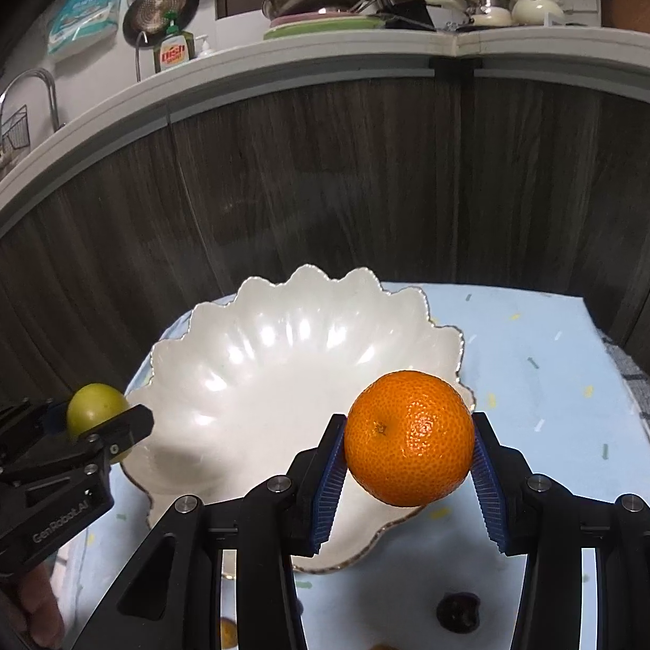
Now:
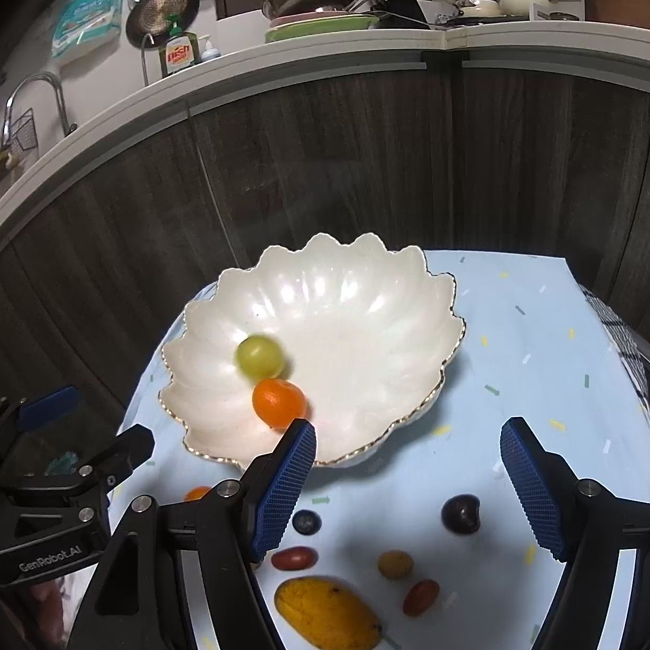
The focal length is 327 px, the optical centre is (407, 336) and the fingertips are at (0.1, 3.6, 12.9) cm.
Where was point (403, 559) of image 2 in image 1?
out of view
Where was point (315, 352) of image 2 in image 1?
[298, 408]
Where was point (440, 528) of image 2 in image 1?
[435, 625]
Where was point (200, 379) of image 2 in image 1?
[170, 433]
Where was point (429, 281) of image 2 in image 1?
[430, 334]
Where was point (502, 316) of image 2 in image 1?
[513, 369]
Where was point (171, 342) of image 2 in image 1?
[136, 390]
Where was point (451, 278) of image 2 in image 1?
[457, 334]
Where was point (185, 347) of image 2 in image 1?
[153, 396]
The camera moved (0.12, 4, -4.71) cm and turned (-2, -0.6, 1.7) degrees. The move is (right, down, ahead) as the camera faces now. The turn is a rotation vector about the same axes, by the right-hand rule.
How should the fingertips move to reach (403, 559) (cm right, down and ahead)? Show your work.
Same point in image 1: out of view, so can't triangulate
Depth by eye ≈ 17.6 cm
Right of the camera ≈ -0.3 cm
Down from the camera ≈ 14.4 cm
From the fingertips = (right, down, depth) - fingertips = (-0.3, 14.4, 17.6) - (0.1, 3.6, 12.9) = (-0.4, 10.8, 4.7) cm
Between the fingers? no
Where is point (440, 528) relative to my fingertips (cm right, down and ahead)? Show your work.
Same point in image 1: (435, 625)
Lens distortion: too large to triangulate
Depth by eye ≈ 20.2 cm
Right of the camera ≈ 2.3 cm
Down from the camera ≈ 13.6 cm
From the fingertips = (right, down, depth) - fingertips = (2.3, 13.6, 20.2) - (0.1, 3.6, 12.9) = (2.2, 10.0, 7.3) cm
Between the fingers? no
